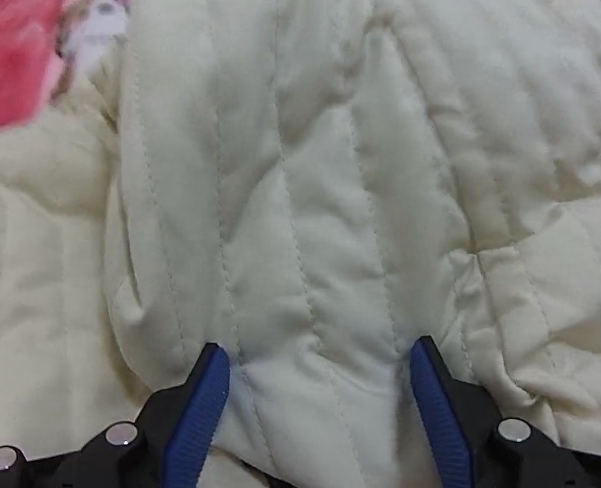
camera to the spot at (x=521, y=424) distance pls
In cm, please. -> The camera is 6.9 cm from the spot at (x=521, y=424).
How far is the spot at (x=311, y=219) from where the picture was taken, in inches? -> Its depth is about 4.7 in.
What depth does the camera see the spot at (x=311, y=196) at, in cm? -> Maybe 12.2 cm.
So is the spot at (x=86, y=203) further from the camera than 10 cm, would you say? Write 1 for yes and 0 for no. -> 1
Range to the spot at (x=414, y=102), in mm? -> The spot at (x=414, y=102) sits about 123 mm away.
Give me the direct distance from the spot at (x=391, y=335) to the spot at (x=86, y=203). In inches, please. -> Roughly 4.6 in.
